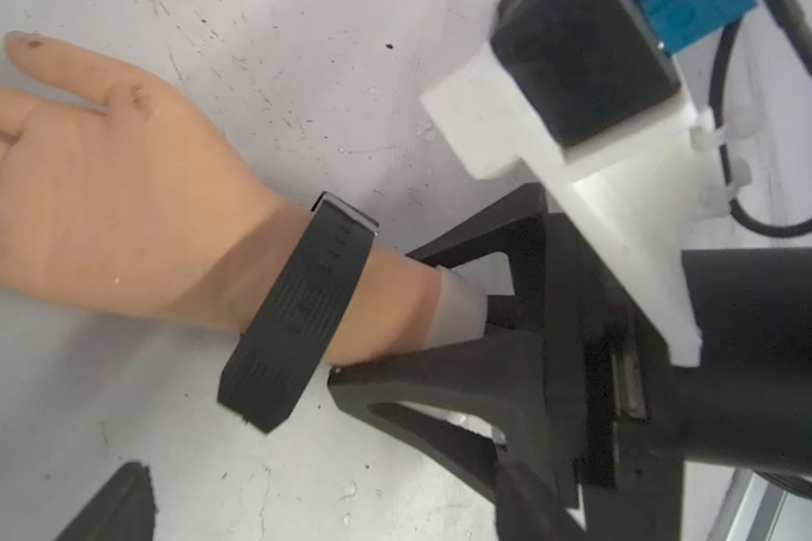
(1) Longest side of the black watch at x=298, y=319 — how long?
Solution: 7.2 cm
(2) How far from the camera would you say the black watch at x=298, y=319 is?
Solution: 15.8 cm
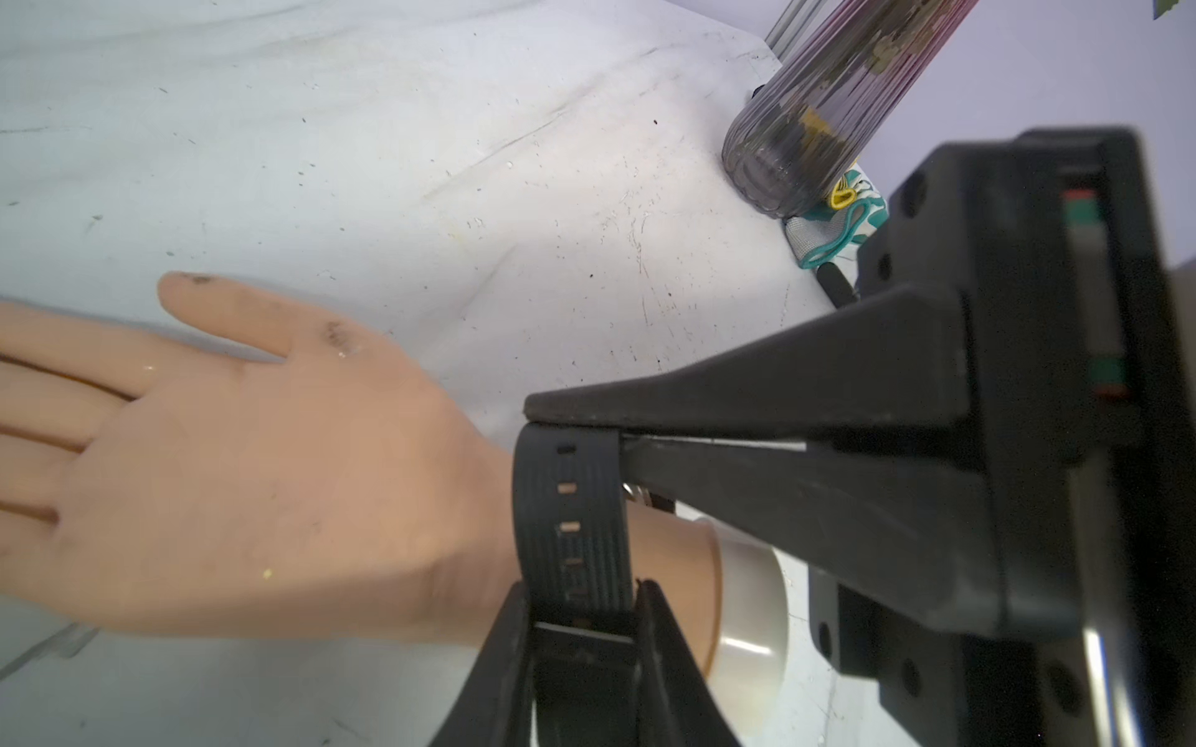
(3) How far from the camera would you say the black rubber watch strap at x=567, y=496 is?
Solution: 8.2 cm
